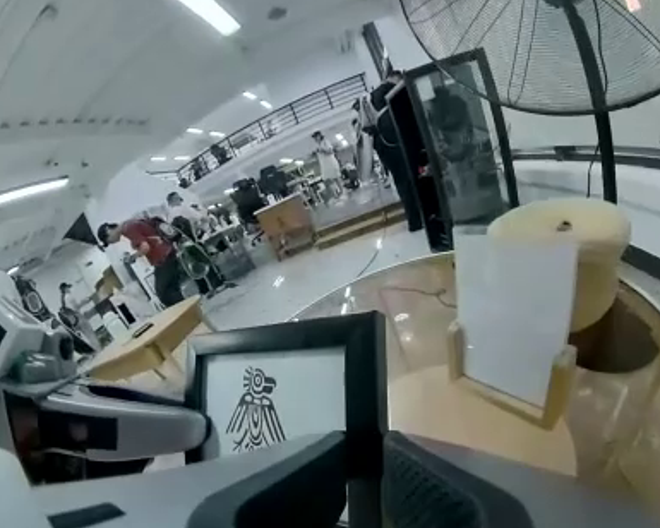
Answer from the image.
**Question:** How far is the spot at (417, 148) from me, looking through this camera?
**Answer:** The spot at (417, 148) sits 1.443 metres from the camera.

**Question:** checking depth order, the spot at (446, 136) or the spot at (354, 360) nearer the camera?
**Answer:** Depth-wise, of the spot at (446, 136) and the spot at (354, 360), the nearer is the spot at (354, 360).

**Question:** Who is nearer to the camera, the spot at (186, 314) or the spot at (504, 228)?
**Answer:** The nearer to the camera, of the spot at (186, 314) and the spot at (504, 228), is the spot at (504, 228).

